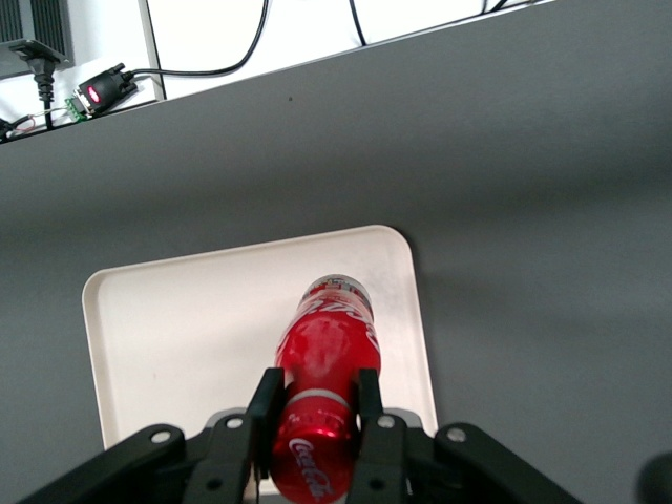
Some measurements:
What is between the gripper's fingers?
A red Coca-Cola bottle
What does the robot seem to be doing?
Picking up or placing an item
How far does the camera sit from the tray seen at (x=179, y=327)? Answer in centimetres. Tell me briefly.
Roughly 44.7 cm.
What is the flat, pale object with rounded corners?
A tray
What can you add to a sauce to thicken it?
Cornstarch or flour
